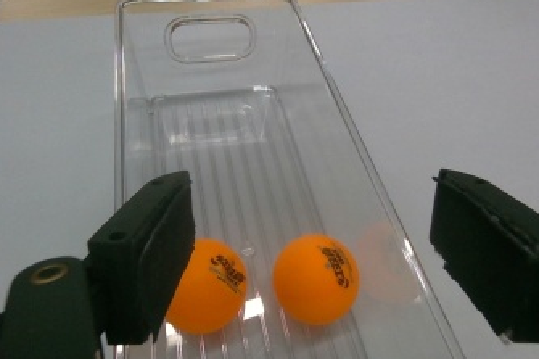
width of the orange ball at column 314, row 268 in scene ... 3.7 cm.
